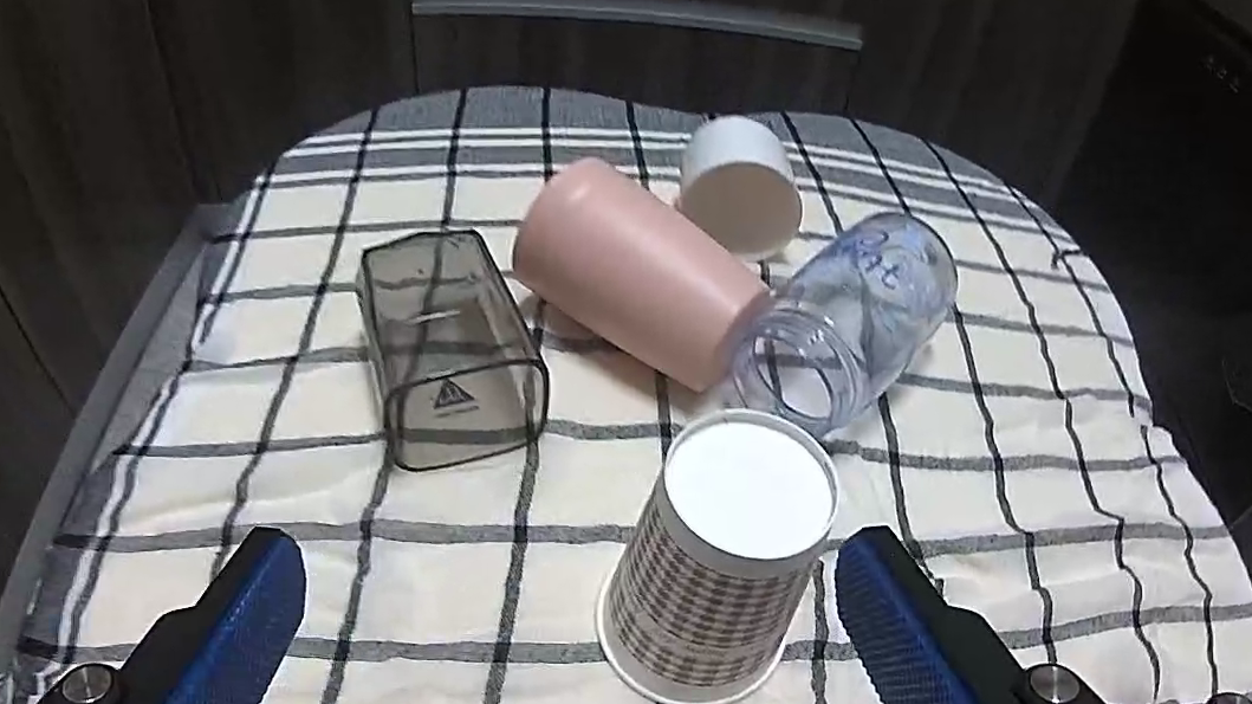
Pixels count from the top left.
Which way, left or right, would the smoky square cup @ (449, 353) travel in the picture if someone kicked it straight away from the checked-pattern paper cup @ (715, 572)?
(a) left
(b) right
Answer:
(a) left
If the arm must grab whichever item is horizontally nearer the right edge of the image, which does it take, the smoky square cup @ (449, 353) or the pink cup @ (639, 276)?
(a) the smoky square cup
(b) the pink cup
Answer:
(b) the pink cup
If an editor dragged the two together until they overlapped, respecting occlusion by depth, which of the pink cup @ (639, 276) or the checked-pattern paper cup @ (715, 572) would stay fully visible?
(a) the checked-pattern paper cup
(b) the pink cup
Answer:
(a) the checked-pattern paper cup
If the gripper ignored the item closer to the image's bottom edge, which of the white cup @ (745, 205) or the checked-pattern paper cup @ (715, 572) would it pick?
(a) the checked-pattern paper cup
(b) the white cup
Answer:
(b) the white cup
